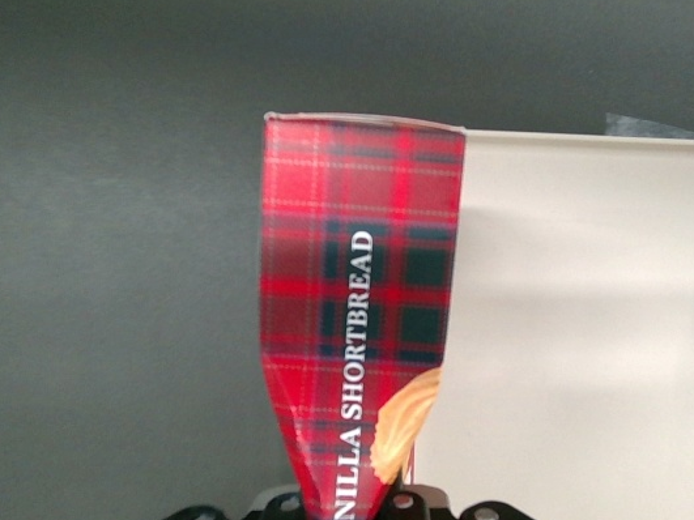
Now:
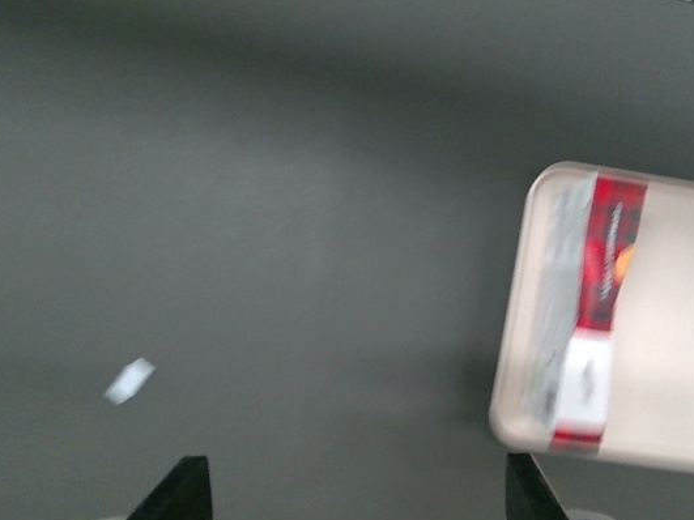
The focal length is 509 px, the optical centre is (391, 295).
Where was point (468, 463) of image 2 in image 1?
out of view
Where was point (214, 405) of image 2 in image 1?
out of view
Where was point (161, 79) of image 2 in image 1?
out of view
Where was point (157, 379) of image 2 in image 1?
out of view
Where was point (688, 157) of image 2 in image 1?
[559, 93]
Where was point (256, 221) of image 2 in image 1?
out of view
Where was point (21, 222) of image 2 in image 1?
out of view
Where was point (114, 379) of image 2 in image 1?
out of view
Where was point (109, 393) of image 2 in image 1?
out of view
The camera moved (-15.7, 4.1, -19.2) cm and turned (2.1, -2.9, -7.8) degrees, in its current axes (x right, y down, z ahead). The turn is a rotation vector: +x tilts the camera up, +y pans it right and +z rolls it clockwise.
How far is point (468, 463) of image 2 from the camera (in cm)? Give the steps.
Match in image 1: out of view, so can't triangulate
Depth ≈ 49.2 cm
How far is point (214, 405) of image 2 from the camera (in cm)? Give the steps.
Match in image 1: out of view, so can't triangulate
Depth ≈ 47.9 cm
